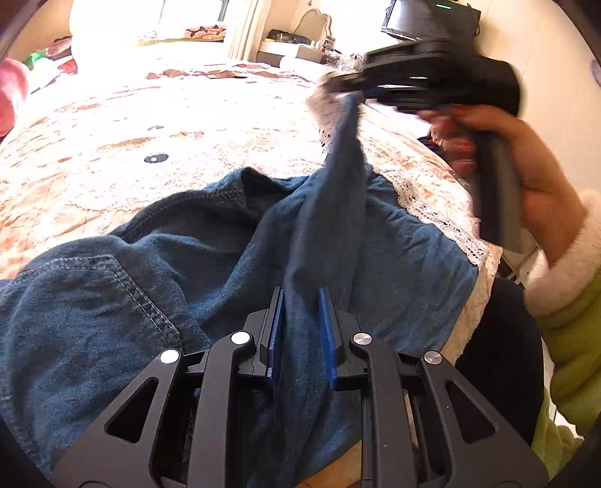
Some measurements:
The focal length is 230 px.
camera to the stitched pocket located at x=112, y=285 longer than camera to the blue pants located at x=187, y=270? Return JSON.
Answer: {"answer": false}
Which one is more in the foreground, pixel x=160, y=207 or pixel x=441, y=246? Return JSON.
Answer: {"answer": "pixel x=160, y=207"}
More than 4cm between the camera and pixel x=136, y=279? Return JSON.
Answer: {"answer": true}
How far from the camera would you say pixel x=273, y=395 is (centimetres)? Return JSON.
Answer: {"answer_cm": 8.6}
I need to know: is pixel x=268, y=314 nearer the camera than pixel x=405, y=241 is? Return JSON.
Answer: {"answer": true}
